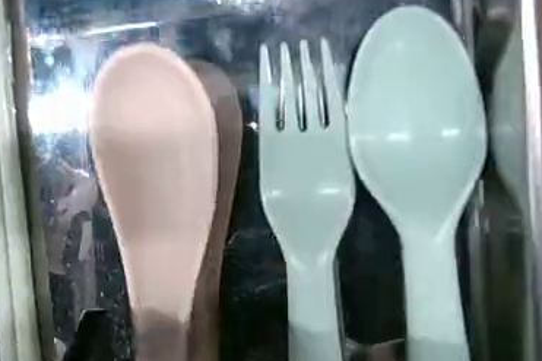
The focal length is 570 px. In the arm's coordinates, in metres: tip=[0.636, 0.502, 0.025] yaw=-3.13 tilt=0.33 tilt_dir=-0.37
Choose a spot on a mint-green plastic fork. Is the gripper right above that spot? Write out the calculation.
Mint-green plastic fork: pixel (306, 170)
Going straight down, the gripper lands at: (165, 333)
Offset right in the image ≈ 0.038 m
Offset up in the image ≈ 0.046 m
Image right, in the arm's axes = (cos(yaw), sin(yaw)) = (cos(-3.13), sin(-3.13)) = (-1.000, -0.012)
Image up, in the arm's axes = (-sin(yaw), cos(yaw)) = (0.012, -1.000)
Move = offset right × image right + offset up × image up = 0.038 × (-1.000, -0.012) + 0.046 × (0.012, -1.000) = (-0.037, -0.046) m
New position = tip + move = (0.636, 0.502) + (-0.037, -0.046) = (0.599, 0.456) m
Length of the move = √((-0.037)² + (-0.046)²) = 0.059 m
Lined up (within 0.02 m)? 0.059 ≥ 0.02, so no
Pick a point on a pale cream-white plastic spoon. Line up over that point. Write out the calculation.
Pale cream-white plastic spoon: pixel (154, 126)
Going straight down, the gripper lands at: (165, 333)
Offset right in the image ≈ 0.005 m
Offset up in the image ≈ 0.057 m
Image right, in the arm's axes = (cos(yaw), sin(yaw)) = (cos(-3.13), sin(-3.13)) = (-1.000, -0.012)
Image up, in the arm's axes = (-sin(yaw), cos(yaw)) = (0.012, -1.000)
Move = offset right × image right + offset up × image up = 0.005 × (-1.000, -0.012) + 0.057 × (0.012, -1.000) = (-0.004, -0.057) m
New position = tip + move = (0.636, 0.502) + (-0.004, -0.057) = (0.632, 0.445) m
Length of the move = √((-0.004)² + (-0.057)²) = 0.057 m
Lined up before moving (within 0.02 m)? 0.057 ≥ 0.02, so no
